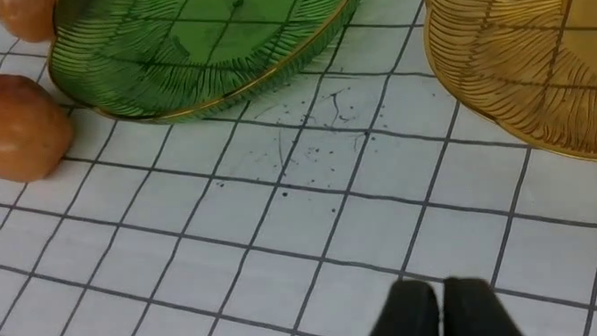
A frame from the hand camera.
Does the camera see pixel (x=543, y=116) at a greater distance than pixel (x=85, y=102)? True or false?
false
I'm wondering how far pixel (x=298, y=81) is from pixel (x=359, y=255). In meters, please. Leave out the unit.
0.138
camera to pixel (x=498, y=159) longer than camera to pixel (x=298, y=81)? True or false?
false
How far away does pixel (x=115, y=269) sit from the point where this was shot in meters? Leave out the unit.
0.498
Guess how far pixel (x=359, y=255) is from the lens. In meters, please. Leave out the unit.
0.422
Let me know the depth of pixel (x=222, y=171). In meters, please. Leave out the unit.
0.501
